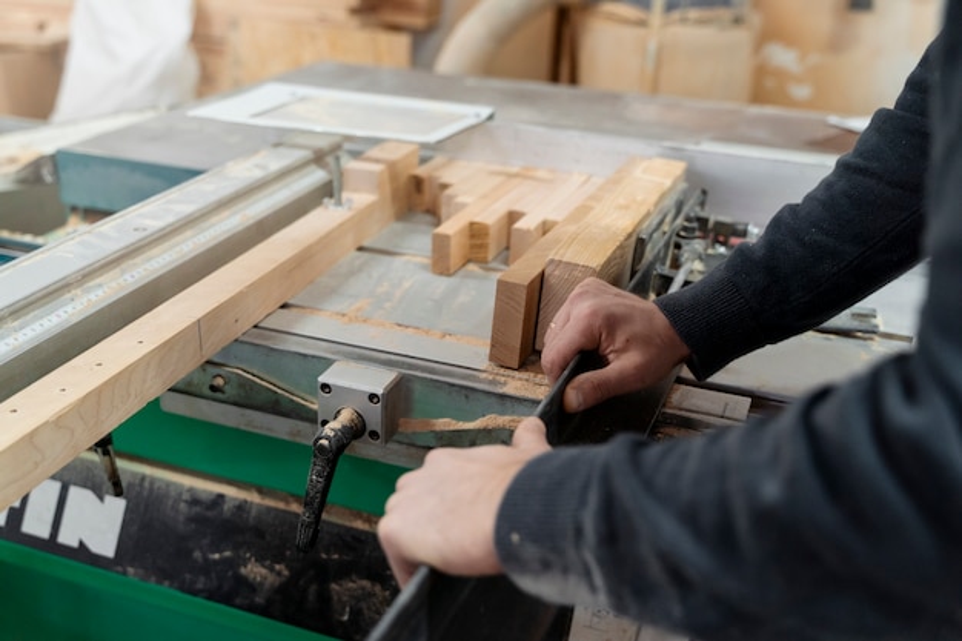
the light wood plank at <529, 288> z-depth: 120.9 cm
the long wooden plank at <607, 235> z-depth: 129.4 cm
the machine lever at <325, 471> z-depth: 116.2 cm
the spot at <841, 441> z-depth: 81.9 cm
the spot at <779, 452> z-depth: 83.6 cm
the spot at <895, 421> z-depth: 80.6 cm
